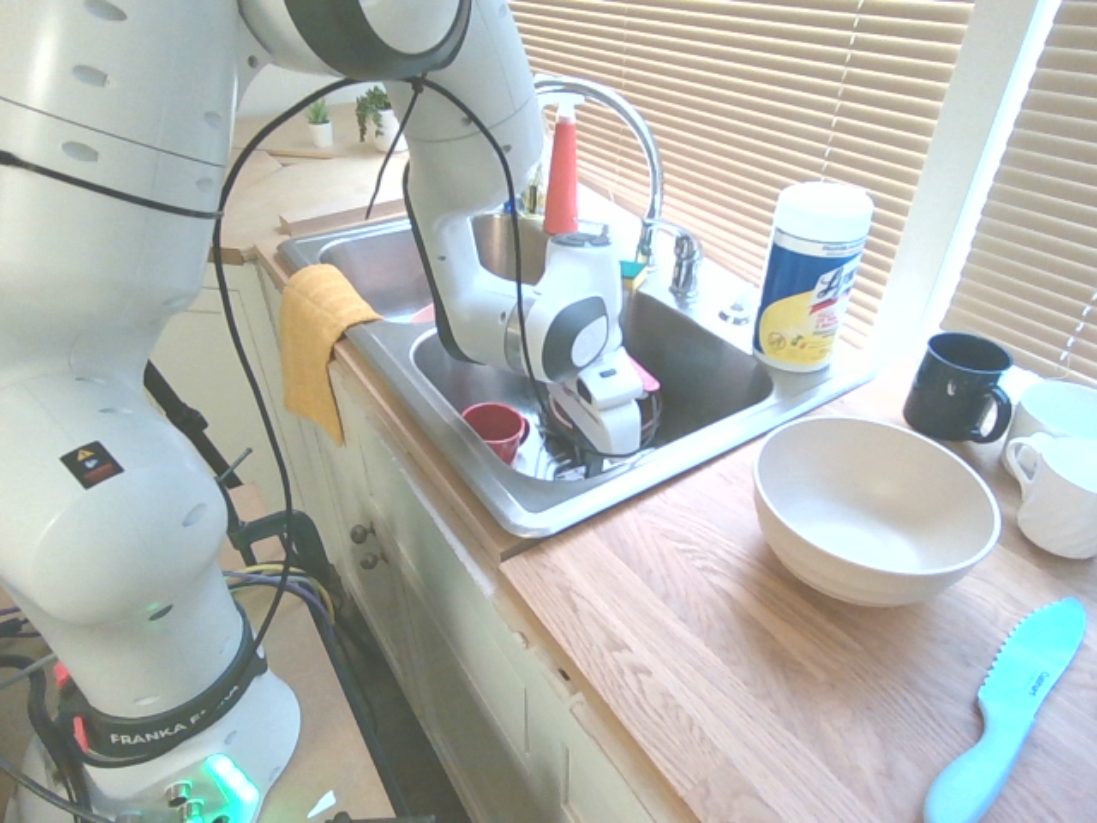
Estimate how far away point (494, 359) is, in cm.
71.1
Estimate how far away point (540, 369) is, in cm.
68.4
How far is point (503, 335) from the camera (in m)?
0.69
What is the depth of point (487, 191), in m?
0.53
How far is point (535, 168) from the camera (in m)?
0.54
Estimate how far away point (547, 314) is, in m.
0.67
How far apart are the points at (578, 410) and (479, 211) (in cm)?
35.6
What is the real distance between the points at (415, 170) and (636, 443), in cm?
39.8
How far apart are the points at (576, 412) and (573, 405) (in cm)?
1.1
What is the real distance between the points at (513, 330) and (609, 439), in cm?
18.2
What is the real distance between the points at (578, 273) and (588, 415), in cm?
19.5
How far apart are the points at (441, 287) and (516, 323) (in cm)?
8.6
